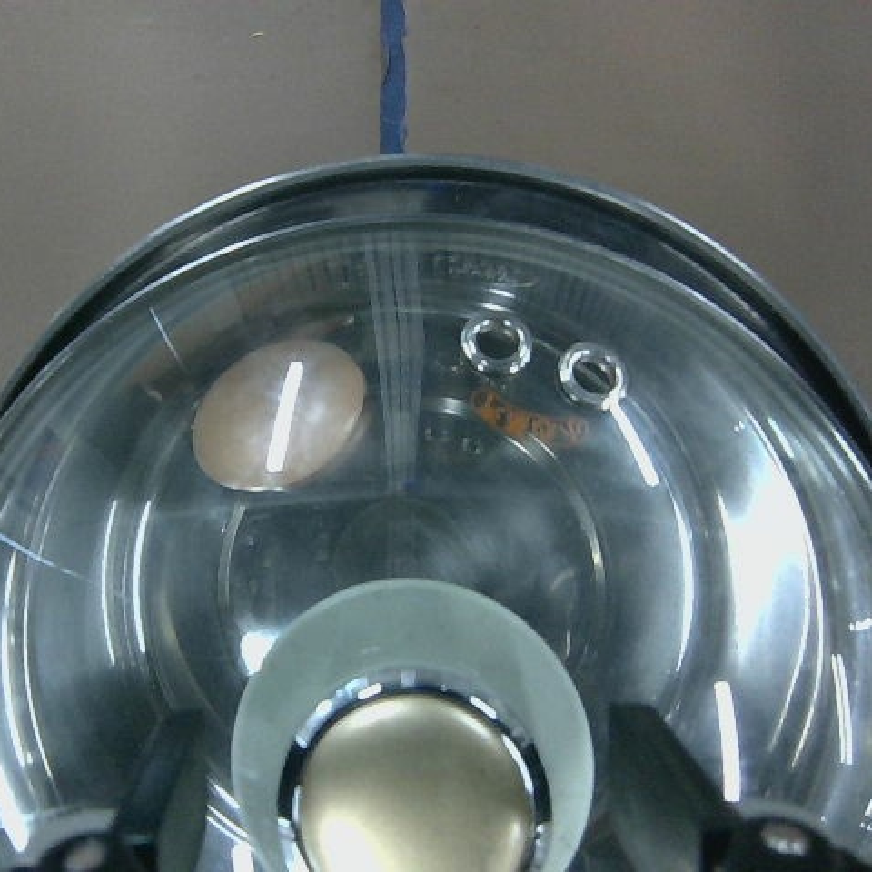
how much left or right till im lined up with the tan egg @ x=277, y=416 Answer: 1.3 in left
Compute the distance along the gripper's forward axis from the finger tips to the tan egg @ x=277, y=416. Answer: About 4.4 in
